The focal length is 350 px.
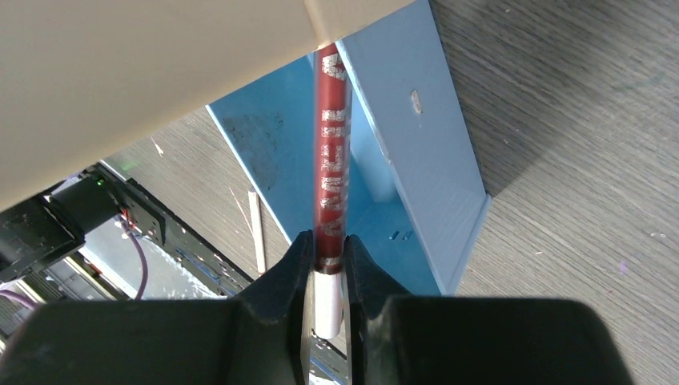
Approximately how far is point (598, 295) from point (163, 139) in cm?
35.2

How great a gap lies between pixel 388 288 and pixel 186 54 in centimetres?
6.9

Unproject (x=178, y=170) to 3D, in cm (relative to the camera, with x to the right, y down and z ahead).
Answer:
(-15.7, -2.6, 34.7)

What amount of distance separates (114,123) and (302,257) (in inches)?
2.49

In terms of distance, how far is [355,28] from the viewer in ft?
0.293

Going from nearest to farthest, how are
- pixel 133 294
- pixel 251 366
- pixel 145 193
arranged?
pixel 251 366, pixel 145 193, pixel 133 294

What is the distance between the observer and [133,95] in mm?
67

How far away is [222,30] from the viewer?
0.071 m

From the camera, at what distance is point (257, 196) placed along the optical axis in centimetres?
29.4

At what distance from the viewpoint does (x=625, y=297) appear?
169mm

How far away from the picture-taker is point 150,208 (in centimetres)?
43.8

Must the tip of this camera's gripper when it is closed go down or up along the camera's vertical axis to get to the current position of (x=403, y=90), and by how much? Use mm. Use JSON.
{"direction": "up", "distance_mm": 54}

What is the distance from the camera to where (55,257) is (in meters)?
0.396

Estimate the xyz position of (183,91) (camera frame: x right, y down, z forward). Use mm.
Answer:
(-32, -22, 72)

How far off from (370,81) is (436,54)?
5.7 cm

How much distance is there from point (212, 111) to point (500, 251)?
0.544 feet

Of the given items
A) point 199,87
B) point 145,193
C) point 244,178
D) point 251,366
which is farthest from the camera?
point 145,193

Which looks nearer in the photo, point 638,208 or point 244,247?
point 638,208

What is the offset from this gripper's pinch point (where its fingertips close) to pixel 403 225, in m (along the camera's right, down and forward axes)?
(0.040, -0.003, 0.035)

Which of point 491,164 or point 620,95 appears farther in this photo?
point 491,164

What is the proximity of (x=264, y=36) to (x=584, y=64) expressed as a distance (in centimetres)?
11.9

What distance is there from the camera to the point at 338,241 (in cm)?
13.1

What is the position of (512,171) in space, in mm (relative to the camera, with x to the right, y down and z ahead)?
(84, -12, 164)

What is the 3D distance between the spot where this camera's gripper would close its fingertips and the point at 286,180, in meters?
0.037

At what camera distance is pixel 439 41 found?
0.476ft

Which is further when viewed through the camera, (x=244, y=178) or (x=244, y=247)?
(x=244, y=247)

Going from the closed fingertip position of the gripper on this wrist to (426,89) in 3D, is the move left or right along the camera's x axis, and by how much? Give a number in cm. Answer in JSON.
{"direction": "right", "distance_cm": 3.7}
